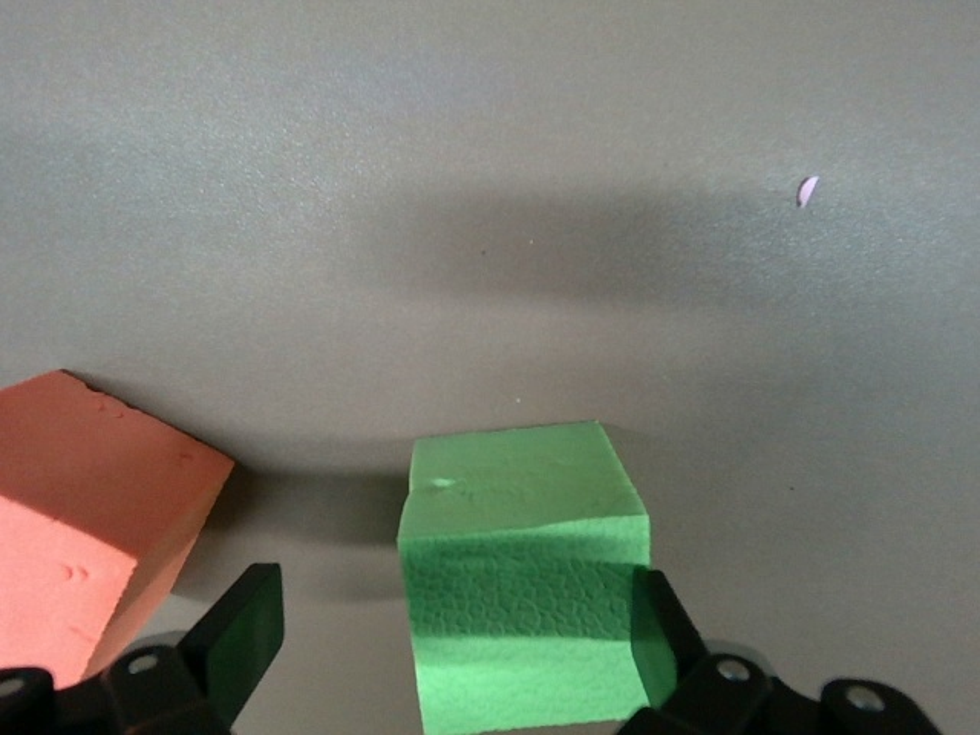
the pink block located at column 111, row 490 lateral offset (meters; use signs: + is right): -0.090
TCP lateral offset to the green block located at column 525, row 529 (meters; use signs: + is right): +0.018
